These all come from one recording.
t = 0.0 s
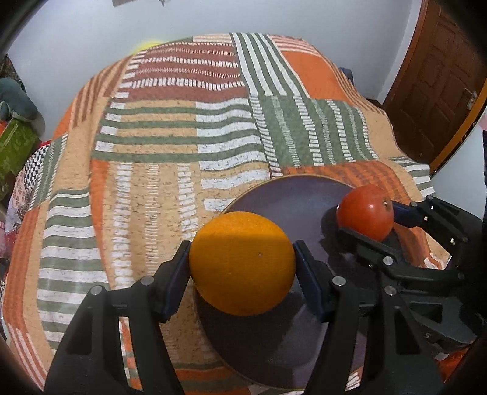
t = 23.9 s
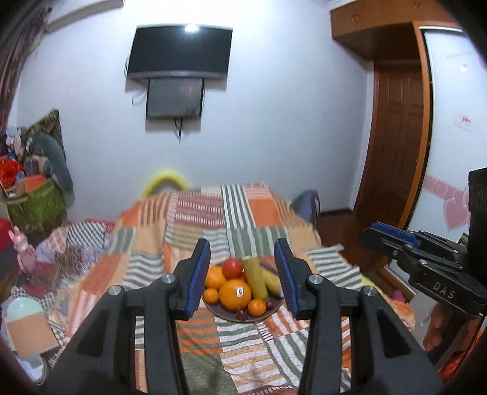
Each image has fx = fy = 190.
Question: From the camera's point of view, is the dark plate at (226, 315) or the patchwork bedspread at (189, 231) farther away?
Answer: The patchwork bedspread is the farther one.

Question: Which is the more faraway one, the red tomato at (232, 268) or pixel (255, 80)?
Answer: Pixel (255, 80), it's more distant.

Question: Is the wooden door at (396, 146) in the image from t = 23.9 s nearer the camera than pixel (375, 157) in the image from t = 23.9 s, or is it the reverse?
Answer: Looks like the wooden door at (396, 146) in the image from t = 23.9 s.

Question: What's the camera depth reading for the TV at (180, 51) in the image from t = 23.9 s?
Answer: I'd say 0.951 meters.

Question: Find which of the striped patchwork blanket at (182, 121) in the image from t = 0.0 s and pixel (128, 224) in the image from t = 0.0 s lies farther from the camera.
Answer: It would be the striped patchwork blanket at (182, 121) in the image from t = 0.0 s.

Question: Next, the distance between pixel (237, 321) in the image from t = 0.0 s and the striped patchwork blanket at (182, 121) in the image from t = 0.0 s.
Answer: It comes to 0.217 meters.

